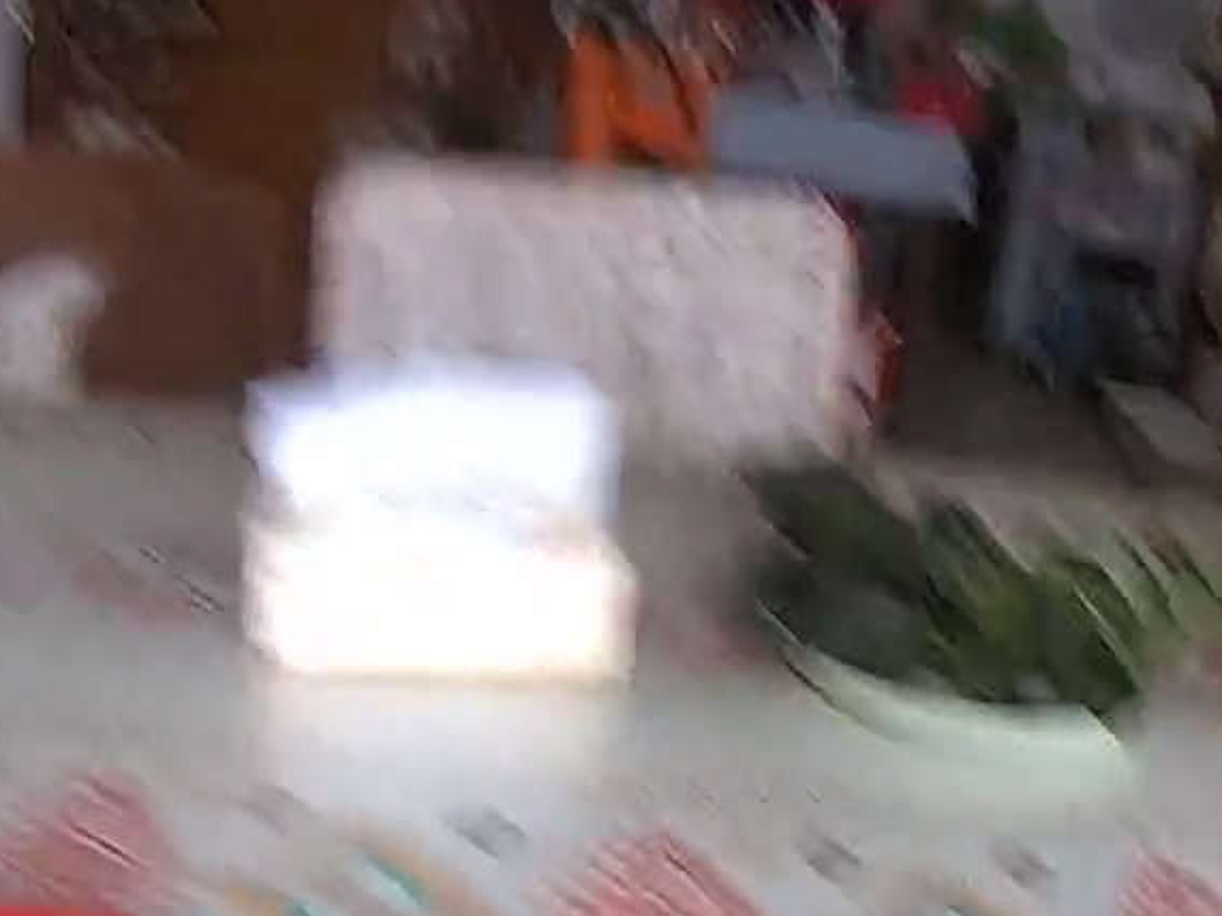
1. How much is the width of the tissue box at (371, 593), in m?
Roughly 0.06 metres
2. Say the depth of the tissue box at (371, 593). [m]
Roughly 0.49 metres
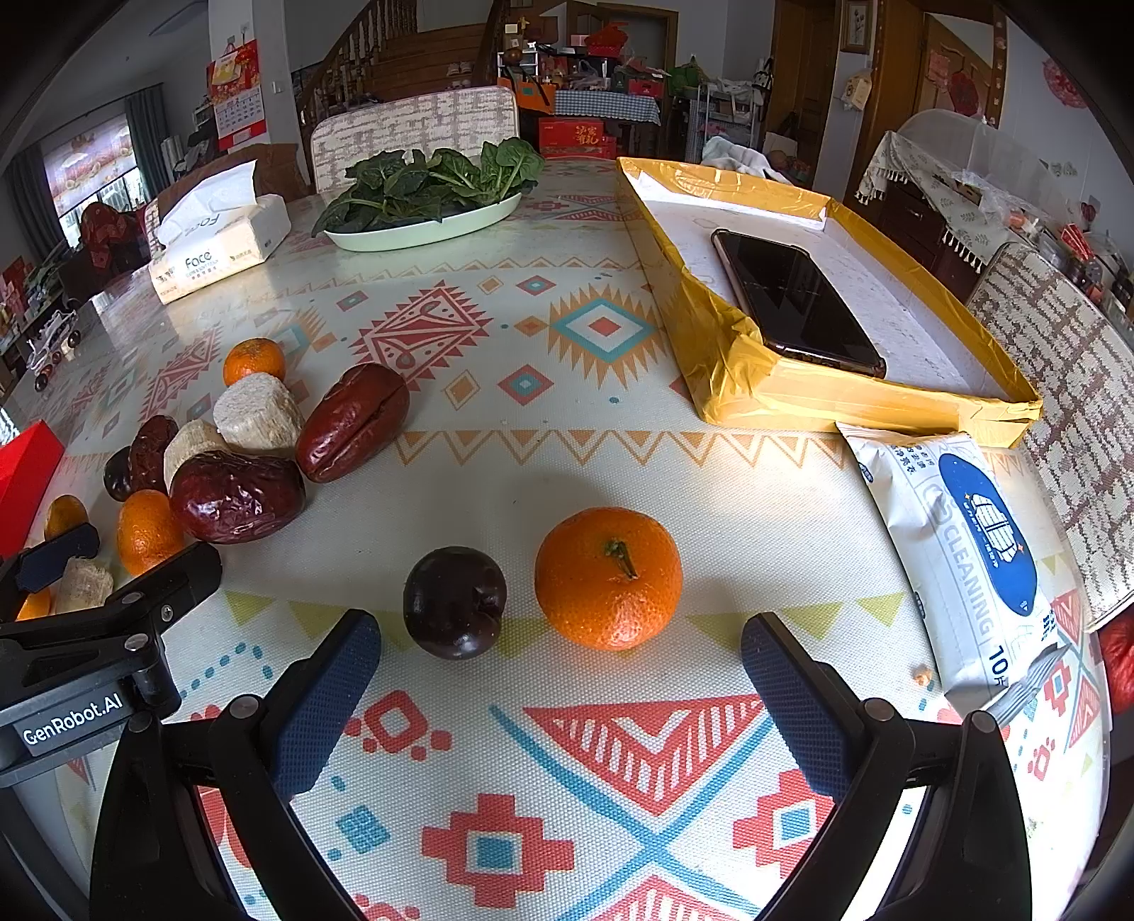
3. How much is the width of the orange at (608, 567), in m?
Roughly 0.03 metres
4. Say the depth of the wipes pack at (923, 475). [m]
Roughly 0.12 metres
